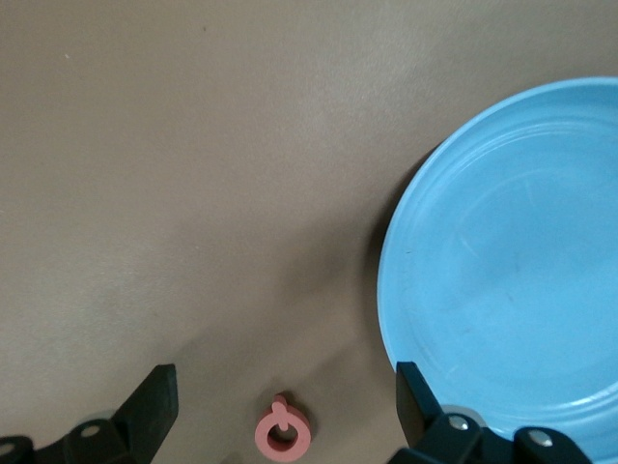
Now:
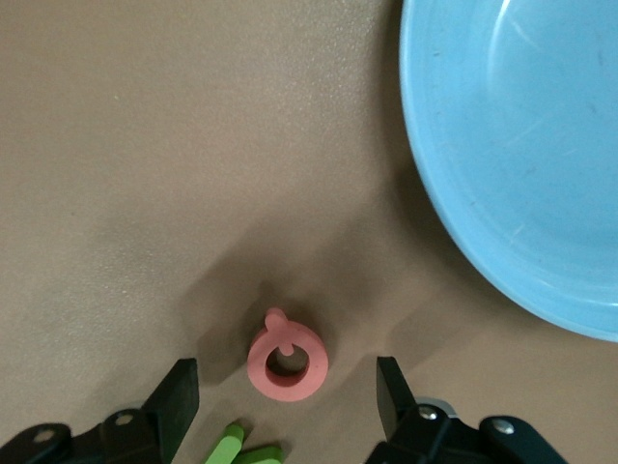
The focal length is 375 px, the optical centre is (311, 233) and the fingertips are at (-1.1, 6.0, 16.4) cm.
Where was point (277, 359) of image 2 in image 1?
[276, 431]
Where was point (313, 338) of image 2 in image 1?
[302, 421]
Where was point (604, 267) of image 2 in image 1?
[512, 403]
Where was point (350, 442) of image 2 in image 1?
out of view
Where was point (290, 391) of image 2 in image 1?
[281, 454]
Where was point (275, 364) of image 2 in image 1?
[274, 433]
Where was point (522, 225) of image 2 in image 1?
[456, 366]
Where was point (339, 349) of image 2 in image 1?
[319, 431]
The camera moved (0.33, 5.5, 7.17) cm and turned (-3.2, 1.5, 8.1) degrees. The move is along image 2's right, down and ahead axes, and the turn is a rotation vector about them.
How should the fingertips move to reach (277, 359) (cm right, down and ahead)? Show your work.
In image 1: (276, 431)
Lens distortion: small
With the camera's turn undone = (276, 431) rotated by (3.2, -1.5, -8.1) degrees = (293, 409)
Parallax in y = 409 - 359 = 50 px
Pixels from centre = 409 - 233 = 176 px
Depth = (focal length * move down - pixels from centre * move ahead) / parallax = (375 * 5.5 - 176 * 7.17) / 50 = (2062.5 - 1261.92) / 50 = 800.58 / 50 = 16.0 cm
Right of the camera = (x - centre x) * depth / focal length = (277 - 311) * 16.0 / 375 = -1.5 cm
Down from the camera = (y - centre y) * depth / focal length = (359 - 233) * 16.0 / 375 = 5.4 cm
Offset = (right, down, depth) - fingertips = (-1.5, 5.4, 16.0) - (-1.1, 6.0, 16.4) = (-0.4, -0.6, -0.4) cm
Is that point where the fingertips would close? yes
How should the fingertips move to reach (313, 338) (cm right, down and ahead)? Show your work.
In image 1: (302, 421)
Lens distortion: small
With the camera's turn undone = (302, 421) rotated by (3.2, -1.5, -8.1) degrees = (317, 396)
Parallax in y = 396 - 338 = 58 px
Pixels from centre = 396 - 233 = 163 px
Depth = (focal length * move down - pixels from centre * move ahead) / parallax = (375 * 5.5 - 163 * 7.17) / 58 = (2062.5 - 1168.71) / 58 = 893.79 / 58 = 15.4 cm
Right of the camera = (x - centre x) * depth / focal length = (313 - 311) * 15.4 / 375 = 0.1 cm
Down from the camera = (y - centre y) * depth / focal length = (338 - 233) * 15.4 / 375 = 4.3 cm
Offset = (right, down, depth) - fingertips = (0.1, 4.3, 15.4) - (-1.1, 6.0, 16.4) = (1.2, -1.7, -1.0) cm
Is that point where the fingertips would close? maybe
